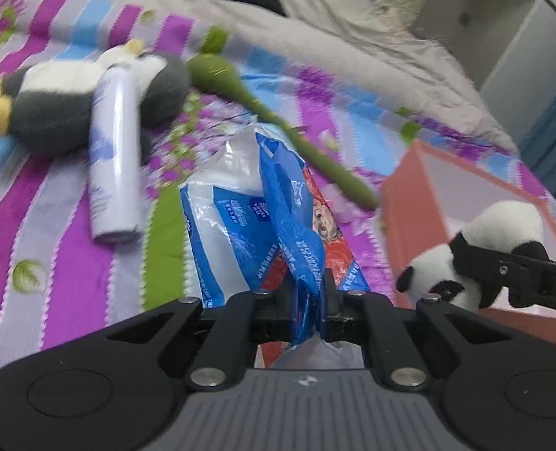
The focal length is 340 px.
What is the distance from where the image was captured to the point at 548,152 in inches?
74.06

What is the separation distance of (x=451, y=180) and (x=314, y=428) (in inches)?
22.56

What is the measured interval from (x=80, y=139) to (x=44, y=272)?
0.177 metres

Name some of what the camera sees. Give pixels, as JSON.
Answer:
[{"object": "striped bedspread", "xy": [15, 203]}]

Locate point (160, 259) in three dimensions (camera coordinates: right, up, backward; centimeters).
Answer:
(-12.8, -3.8, -35.3)

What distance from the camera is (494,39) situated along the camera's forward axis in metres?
1.550

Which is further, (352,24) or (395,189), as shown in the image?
(352,24)

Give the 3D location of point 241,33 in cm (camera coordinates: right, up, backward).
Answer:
(-8.6, 40.5, -63.9)

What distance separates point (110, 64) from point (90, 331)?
33.5 centimetres

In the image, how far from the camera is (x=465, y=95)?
101.1 cm

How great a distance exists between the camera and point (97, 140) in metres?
0.332

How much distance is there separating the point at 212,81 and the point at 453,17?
6.665 ft

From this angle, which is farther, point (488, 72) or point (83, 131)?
point (488, 72)

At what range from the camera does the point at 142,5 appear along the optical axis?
58.3 centimetres

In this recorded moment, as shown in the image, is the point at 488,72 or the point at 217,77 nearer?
the point at 217,77

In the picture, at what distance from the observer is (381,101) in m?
0.727

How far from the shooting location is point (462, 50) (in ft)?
5.975

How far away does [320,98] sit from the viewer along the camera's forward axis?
0.676m
